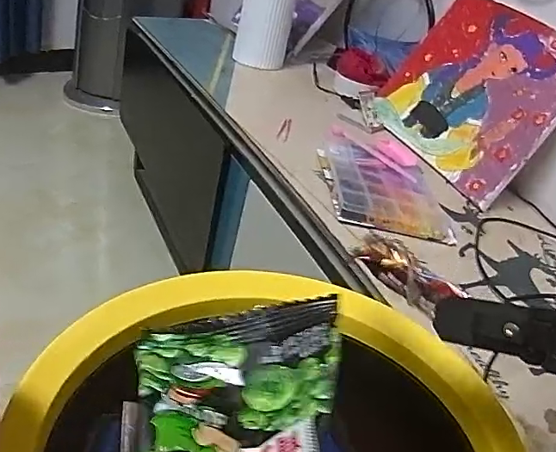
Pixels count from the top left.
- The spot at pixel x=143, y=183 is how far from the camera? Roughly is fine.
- approx. 53 inches
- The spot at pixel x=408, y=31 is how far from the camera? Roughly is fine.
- approx. 38 inches
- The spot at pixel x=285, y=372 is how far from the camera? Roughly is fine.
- approx. 5 inches
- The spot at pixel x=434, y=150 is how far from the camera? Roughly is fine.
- approx. 31 inches
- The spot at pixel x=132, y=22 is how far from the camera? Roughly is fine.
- approx. 47 inches
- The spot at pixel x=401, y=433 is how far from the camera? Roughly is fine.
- approx. 13 inches
